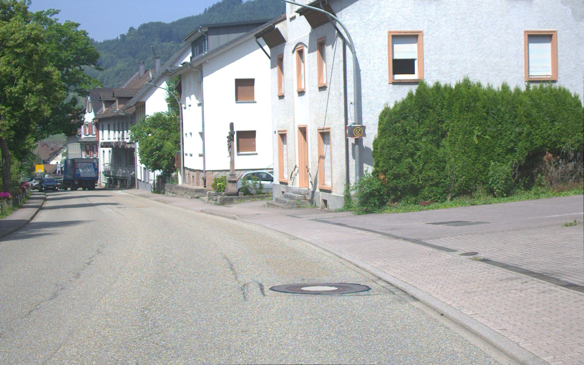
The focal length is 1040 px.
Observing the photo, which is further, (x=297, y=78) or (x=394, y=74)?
(x=297, y=78)

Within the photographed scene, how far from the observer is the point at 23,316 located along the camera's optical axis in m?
11.1

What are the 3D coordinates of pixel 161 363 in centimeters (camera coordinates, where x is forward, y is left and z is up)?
(817, 101, -144)

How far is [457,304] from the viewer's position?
11264 mm

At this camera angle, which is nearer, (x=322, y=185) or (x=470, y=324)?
(x=470, y=324)

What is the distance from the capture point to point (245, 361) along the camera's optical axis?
26.8 ft

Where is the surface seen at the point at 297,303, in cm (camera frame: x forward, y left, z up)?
(1171, -9, -139)

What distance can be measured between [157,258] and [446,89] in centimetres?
1589

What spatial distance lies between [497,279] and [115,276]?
539 cm

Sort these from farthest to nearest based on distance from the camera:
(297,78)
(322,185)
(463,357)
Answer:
(297,78) → (322,185) → (463,357)

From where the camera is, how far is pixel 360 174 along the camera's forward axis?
35.3 m

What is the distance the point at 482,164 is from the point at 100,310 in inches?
837

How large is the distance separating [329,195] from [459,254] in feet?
71.1

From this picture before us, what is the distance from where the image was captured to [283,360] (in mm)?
8277

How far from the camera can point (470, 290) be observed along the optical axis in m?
12.2

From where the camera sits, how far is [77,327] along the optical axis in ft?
33.0

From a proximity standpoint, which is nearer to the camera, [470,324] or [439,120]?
[470,324]

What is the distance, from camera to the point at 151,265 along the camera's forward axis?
641 inches

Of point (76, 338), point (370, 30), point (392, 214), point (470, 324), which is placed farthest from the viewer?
point (370, 30)

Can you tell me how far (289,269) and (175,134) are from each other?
60522 mm

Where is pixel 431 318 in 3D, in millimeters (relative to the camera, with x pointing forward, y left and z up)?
(10535, -1432, -1405)

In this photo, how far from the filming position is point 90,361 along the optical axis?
323 inches

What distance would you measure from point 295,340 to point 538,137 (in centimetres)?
2329
